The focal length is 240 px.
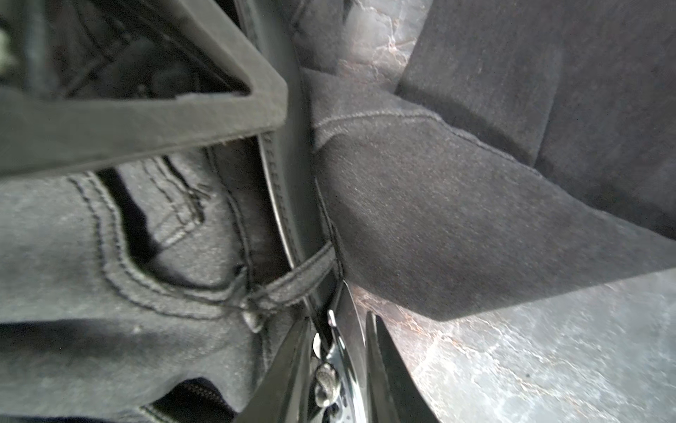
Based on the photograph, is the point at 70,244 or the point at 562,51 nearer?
the point at 70,244

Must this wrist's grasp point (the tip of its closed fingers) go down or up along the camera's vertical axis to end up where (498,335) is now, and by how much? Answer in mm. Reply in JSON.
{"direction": "down", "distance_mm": 25}

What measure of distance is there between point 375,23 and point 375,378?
0.178 m

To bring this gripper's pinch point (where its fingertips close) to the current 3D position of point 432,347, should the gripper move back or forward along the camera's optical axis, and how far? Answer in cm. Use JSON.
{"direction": "forward", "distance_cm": 5.7}

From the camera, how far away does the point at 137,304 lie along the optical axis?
0.261 feet

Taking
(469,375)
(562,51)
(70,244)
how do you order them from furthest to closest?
(469,375)
(562,51)
(70,244)

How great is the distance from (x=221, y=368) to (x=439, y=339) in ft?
0.419

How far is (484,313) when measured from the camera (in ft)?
0.494

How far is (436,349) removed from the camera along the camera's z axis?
15.2 cm

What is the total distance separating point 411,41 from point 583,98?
9.8 centimetres

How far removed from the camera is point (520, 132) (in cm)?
13.2

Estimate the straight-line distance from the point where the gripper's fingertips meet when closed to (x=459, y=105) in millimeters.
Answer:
139

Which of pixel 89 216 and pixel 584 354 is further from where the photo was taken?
pixel 584 354

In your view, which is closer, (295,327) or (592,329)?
(295,327)

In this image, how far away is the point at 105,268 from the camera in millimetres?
76

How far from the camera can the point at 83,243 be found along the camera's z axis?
7.5cm

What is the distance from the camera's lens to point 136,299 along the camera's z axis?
0.079 m

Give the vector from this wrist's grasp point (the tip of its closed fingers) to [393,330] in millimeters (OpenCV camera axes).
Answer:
(38, 23, 58)

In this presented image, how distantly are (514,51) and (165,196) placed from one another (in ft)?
0.614

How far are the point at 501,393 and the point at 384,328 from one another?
12.6cm

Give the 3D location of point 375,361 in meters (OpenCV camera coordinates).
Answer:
(0.014, 0.048, 0.080)

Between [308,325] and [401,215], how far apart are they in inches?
2.53

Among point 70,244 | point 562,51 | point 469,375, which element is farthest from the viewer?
point 469,375

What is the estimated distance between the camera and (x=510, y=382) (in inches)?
5.91

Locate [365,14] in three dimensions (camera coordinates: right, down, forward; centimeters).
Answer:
(2.1, -11.6, 15.2)

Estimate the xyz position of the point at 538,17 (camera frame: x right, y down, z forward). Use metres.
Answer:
(0.118, -0.101, 0.136)

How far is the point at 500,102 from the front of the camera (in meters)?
0.136
